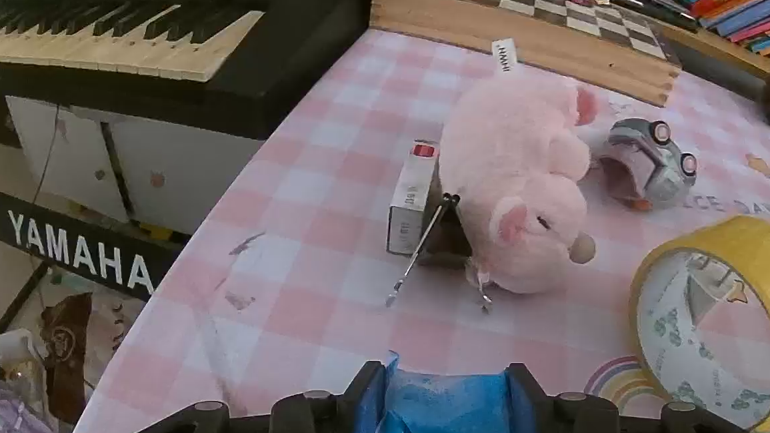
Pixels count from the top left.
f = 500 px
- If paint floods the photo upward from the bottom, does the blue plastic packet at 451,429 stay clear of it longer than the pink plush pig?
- no
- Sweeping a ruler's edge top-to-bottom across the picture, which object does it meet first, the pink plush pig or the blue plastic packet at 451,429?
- the pink plush pig
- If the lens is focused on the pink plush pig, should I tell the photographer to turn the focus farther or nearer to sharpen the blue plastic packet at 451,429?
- nearer
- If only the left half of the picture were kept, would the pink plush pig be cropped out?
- yes
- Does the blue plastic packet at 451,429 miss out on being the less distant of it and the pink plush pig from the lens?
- no
